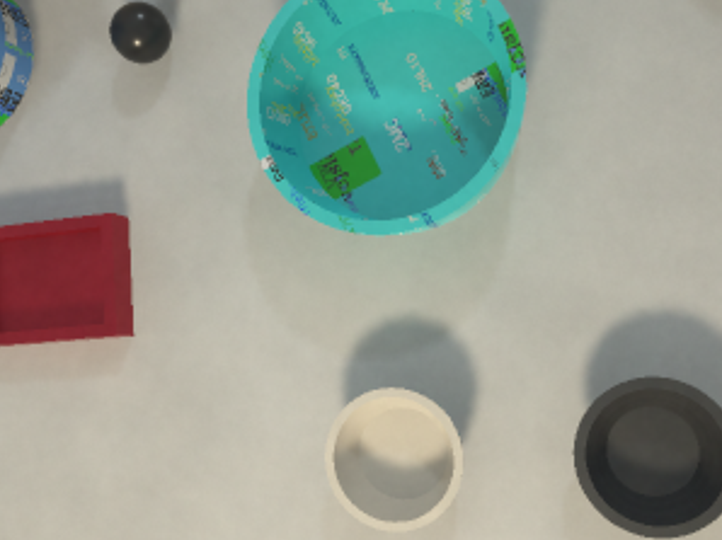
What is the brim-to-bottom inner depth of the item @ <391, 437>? 1.6 centimetres
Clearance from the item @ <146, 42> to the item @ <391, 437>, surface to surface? 16.5 centimetres
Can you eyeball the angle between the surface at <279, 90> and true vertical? 8 deg
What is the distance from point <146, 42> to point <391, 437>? 18.7 centimetres
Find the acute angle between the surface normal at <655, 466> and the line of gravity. 0 deg
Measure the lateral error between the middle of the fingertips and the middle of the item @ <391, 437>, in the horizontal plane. 5.6 centimetres
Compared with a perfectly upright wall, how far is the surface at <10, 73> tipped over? 0 deg
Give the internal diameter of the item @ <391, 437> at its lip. 4.5 centimetres
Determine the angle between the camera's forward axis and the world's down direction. 16 deg
